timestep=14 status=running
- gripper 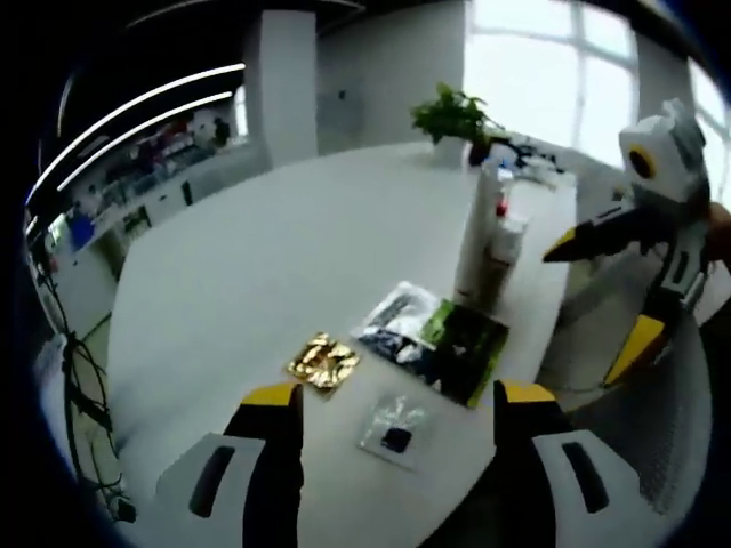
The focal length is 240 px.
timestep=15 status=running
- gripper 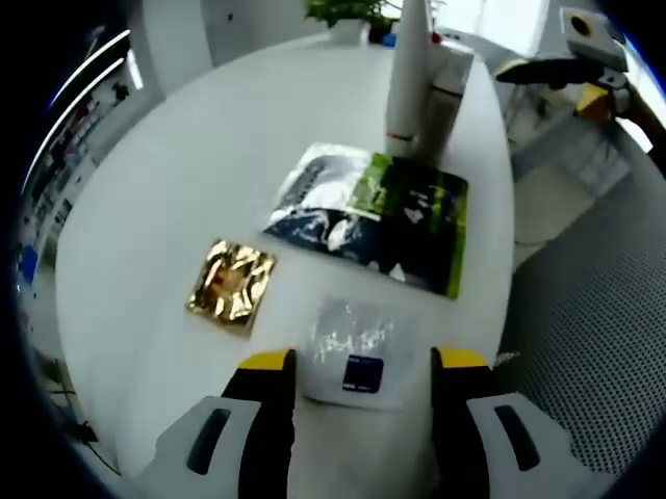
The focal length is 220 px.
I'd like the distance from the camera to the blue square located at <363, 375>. 4.6 inches
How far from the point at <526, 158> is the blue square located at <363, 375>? 12.4 inches
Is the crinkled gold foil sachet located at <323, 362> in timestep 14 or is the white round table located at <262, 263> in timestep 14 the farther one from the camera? the white round table
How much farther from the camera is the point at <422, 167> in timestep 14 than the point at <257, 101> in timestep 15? 23.4 inches
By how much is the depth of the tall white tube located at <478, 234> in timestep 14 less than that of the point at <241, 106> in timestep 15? 1.9 inches
